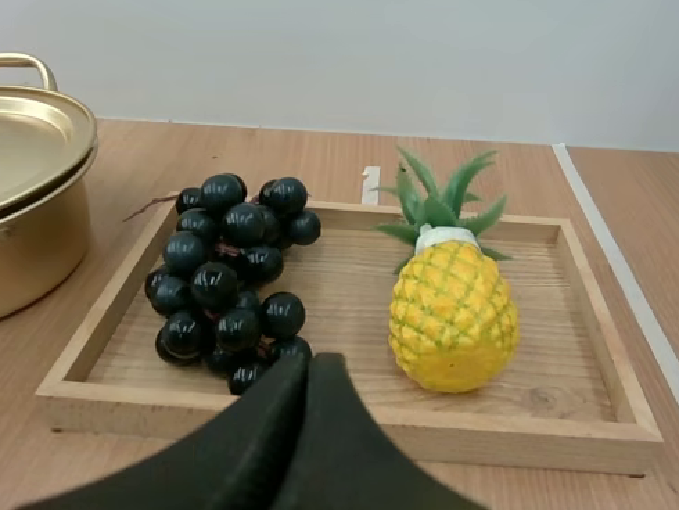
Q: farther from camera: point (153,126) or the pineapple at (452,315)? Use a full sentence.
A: Of point (153,126) and the pineapple at (452,315), the more remote from the camera is point (153,126).
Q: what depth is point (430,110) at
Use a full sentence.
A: The distance from the camera to point (430,110) is 46.2 cm.
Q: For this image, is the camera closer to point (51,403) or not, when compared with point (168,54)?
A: Yes.
